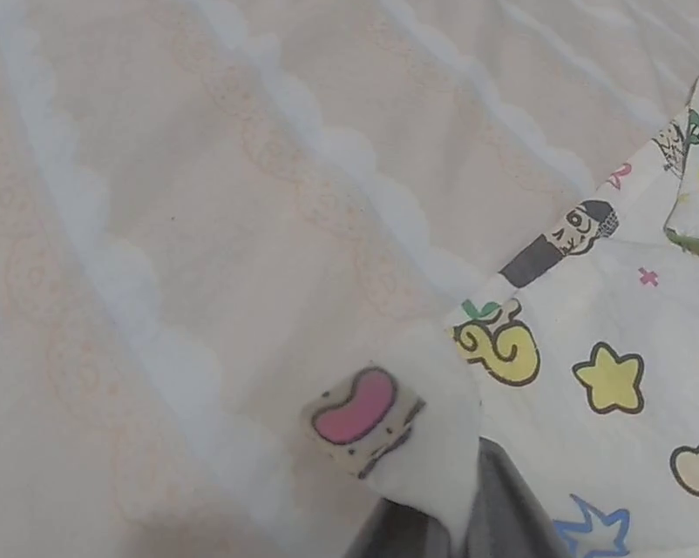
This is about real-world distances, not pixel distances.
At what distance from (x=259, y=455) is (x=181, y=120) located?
106 millimetres

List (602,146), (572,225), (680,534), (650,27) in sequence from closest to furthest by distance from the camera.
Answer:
(680,534) → (572,225) → (602,146) → (650,27)

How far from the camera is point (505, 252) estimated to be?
14.3 cm

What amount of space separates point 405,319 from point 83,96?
0.434 feet

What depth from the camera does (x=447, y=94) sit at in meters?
0.172

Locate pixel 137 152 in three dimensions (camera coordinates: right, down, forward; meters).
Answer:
(-0.068, -0.037, 0.137)

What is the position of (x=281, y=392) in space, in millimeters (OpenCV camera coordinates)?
(-17, 28, 114)

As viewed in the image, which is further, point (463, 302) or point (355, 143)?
point (355, 143)

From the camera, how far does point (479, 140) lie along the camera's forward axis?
0.540 ft

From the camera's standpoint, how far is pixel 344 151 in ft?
0.493

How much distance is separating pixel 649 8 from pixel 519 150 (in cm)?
26.3

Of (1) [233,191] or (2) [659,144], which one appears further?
(2) [659,144]

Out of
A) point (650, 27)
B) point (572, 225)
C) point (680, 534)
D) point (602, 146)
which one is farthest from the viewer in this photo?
point (650, 27)

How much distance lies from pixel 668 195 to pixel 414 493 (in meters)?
0.173

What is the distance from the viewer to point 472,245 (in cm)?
14.2

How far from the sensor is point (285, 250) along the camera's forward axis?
13.1cm

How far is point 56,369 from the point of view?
0.108 m

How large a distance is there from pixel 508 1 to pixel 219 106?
0.184m

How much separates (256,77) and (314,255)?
0.076 m

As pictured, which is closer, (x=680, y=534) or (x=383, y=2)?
(x=680, y=534)

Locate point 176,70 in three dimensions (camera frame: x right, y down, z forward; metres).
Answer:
(-0.066, -0.073, 0.155)

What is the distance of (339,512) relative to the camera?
104 mm

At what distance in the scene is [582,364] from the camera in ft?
0.389
